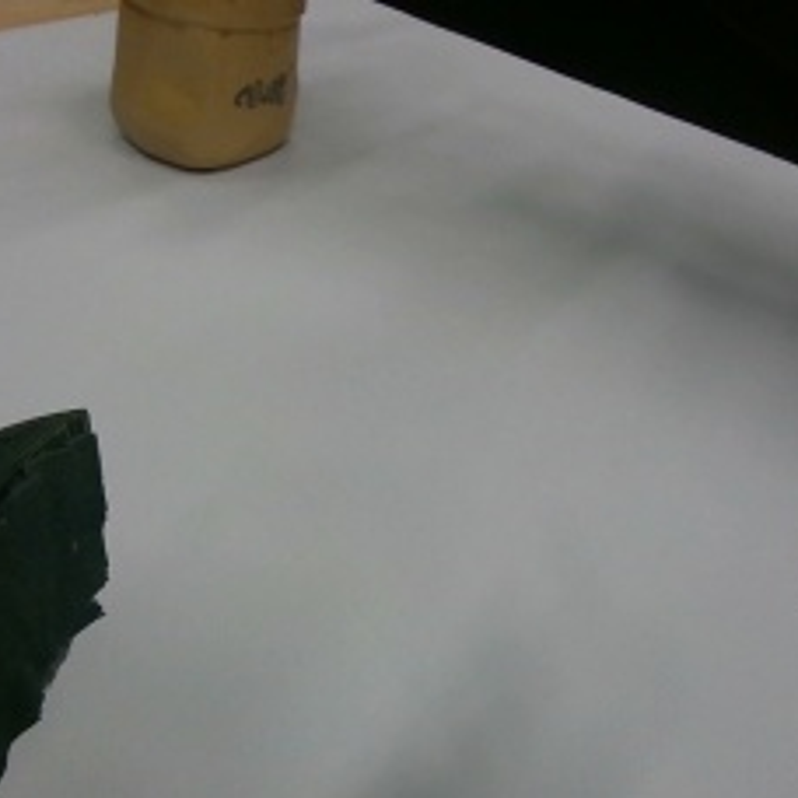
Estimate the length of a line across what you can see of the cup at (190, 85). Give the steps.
Actual size ≈ 7.6 cm
Opposite edges: (113, 85), (292, 85)
Size in pixels = 292 − 113 = 179 px
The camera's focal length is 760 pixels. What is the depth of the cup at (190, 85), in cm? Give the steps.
Depth = focal length × actual size / size in pixels = 760 × 7.6 / 179 = 32.3 cm
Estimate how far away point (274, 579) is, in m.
0.192
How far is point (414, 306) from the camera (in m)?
0.291
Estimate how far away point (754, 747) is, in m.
0.182
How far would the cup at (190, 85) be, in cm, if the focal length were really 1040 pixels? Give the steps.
Depth = focal length × actual size / size in pixels = 1040 × 7.6 / 179 = 44.2 cm
